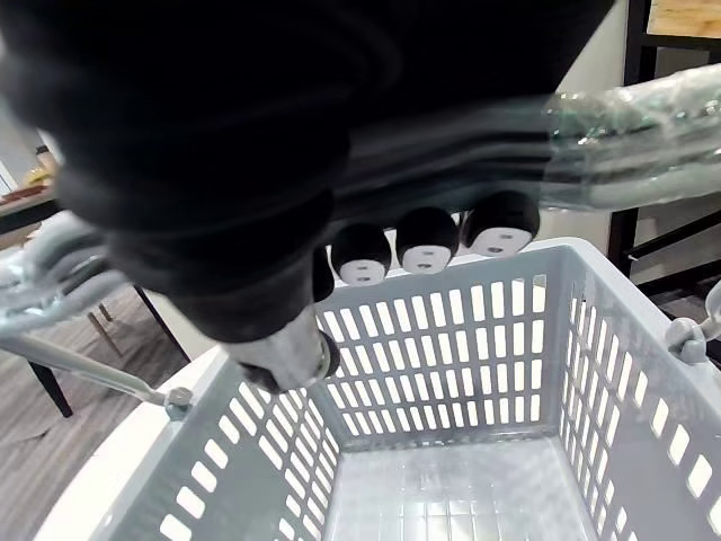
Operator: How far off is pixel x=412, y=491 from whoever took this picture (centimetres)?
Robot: Its depth is about 31.1 centimetres.
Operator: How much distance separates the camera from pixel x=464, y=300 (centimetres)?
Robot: Around 25.9 centimetres.
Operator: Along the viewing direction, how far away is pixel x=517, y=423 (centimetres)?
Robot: Maybe 30.2 centimetres.
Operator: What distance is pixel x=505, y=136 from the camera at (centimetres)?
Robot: It's about 7.8 centimetres away.
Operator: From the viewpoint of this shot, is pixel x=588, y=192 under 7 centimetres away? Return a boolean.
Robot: false
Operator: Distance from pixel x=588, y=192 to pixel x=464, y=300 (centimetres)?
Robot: Around 16.4 centimetres.
